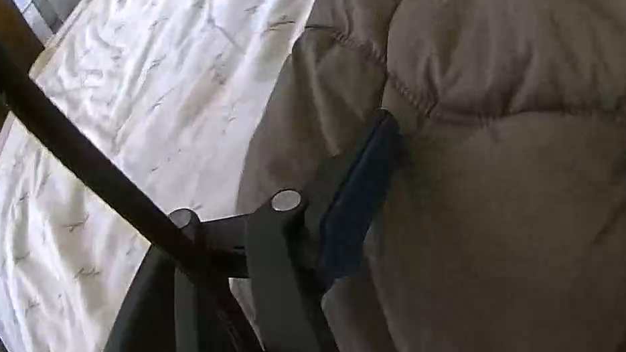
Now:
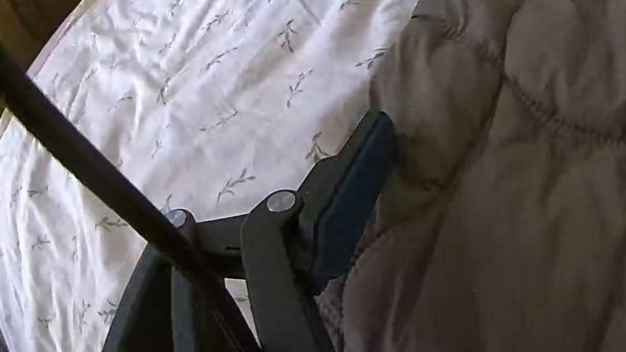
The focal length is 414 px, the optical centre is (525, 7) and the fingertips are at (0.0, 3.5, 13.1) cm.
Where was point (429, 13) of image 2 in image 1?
[318, 22]
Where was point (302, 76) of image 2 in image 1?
[234, 104]
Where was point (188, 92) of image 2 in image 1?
[137, 137]
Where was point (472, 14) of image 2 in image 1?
[355, 18]
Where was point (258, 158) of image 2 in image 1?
[202, 186]
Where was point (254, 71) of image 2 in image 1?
[191, 107]
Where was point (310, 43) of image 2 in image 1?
[238, 72]
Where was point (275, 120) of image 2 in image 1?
[213, 149]
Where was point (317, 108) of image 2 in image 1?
[247, 131]
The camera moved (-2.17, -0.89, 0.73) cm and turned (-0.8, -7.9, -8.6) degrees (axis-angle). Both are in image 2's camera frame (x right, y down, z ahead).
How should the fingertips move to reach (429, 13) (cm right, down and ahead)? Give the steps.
In image 1: (318, 22)
Lens distortion: too large to triangulate
Depth by eye ~ 14.4 cm
Right of the camera = (x - centre x) * depth / focal length = (429 - 525) * 14.4 / 414 = -3.3 cm
Down from the camera = (y - centre y) * depth / focal length = (13 - 7) * 14.4 / 414 = 0.2 cm
Offset = (right, down, depth) - fingertips = (-3.3, 0.2, 14.4) - (0.0, 3.5, 13.1) = (-3.3, -3.3, 1.3) cm
Is that point where the fingertips would close? no
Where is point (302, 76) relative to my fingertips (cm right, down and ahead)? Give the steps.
In image 1: (234, 104)
Lens distortion: too large to triangulate
Depth by eye ~ 20.9 cm
Right of the camera ~ -12.7 cm
Down from the camera ~ 3.9 cm
Offset = (right, down, depth) - fingertips = (-12.7, 3.9, 20.9) - (0.0, 3.5, 13.1) = (-12.7, 0.4, 7.8) cm
Is that point where the fingertips would close? no
